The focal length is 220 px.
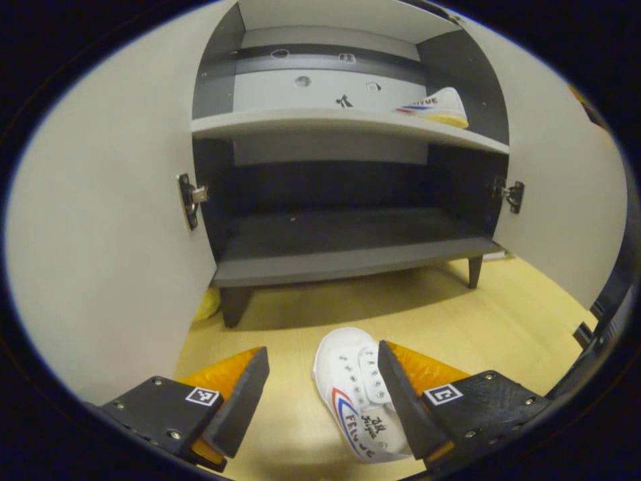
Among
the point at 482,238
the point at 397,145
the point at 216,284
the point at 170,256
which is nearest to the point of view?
the point at 170,256

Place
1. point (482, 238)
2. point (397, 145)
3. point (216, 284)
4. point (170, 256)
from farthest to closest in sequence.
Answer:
point (397, 145)
point (482, 238)
point (216, 284)
point (170, 256)

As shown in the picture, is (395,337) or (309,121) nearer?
(309,121)

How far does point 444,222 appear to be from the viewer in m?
0.441

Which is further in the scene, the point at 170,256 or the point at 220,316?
the point at 220,316

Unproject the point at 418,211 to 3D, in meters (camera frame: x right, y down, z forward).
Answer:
(0.254, -0.086, 0.509)

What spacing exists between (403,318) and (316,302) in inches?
6.67

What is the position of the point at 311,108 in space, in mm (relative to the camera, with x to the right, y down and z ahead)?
(-9, -144, 168)

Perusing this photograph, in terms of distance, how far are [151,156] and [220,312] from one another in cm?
34.5

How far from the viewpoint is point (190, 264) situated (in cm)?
19.6

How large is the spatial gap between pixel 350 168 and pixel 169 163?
1.426 ft

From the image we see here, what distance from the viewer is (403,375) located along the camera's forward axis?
9.2 cm

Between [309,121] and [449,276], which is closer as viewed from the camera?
[309,121]

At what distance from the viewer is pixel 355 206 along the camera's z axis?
54.3cm

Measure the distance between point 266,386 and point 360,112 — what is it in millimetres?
400

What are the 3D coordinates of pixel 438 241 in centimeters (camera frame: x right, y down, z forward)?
(21.4, 0.1, 34.5)

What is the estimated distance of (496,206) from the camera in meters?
0.309

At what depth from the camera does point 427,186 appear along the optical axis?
1.820 feet

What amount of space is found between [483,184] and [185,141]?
20.35 inches

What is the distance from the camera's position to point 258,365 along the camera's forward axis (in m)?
0.118

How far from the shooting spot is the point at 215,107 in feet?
0.950

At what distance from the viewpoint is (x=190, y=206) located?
19.3 cm

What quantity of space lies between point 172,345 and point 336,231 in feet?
1.087
